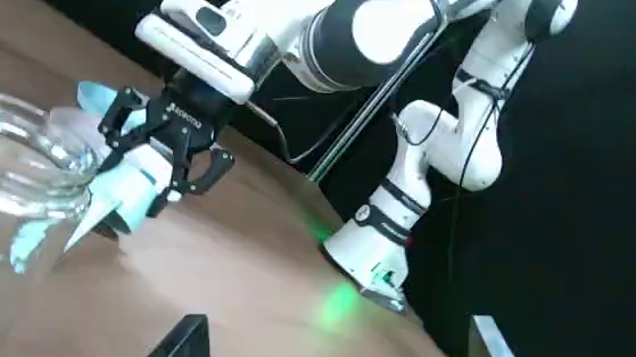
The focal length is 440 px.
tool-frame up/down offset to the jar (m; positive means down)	-0.053
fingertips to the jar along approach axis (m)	0.027
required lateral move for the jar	left
